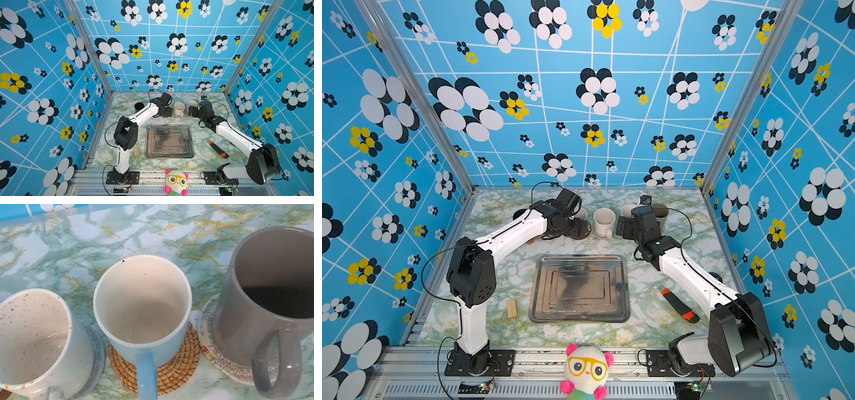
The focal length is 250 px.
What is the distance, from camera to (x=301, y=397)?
10.76 inches

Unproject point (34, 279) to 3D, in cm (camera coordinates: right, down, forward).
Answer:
(-18.9, -3.2, 35.5)

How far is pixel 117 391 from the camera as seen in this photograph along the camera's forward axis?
27.8 cm

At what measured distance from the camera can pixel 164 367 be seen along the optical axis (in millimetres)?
284

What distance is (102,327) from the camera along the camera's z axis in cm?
19.4

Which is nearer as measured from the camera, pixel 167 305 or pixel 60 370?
pixel 60 370

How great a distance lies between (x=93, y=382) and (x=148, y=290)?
0.119 metres

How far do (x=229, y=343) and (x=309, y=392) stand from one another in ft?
0.314

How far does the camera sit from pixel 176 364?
28.5 centimetres

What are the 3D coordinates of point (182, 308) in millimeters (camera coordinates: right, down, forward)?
(21, 5, 223)

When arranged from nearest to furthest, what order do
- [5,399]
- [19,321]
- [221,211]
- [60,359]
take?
[60,359] < [19,321] < [5,399] < [221,211]

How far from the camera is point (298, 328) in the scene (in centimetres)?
18.5

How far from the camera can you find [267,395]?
0.690ft

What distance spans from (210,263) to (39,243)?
0.890ft

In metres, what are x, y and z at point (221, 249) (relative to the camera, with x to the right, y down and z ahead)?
(0.086, -0.068, 0.362)

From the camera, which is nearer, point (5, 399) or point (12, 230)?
point (5, 399)

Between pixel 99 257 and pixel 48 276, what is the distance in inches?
3.25

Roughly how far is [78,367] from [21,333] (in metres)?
0.083

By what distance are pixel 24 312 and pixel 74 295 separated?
101mm

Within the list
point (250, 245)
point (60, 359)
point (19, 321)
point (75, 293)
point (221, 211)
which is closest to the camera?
point (60, 359)

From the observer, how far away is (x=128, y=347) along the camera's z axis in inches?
7.47

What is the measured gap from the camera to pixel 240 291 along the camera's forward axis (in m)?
0.193

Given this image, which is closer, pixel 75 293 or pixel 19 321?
pixel 19 321
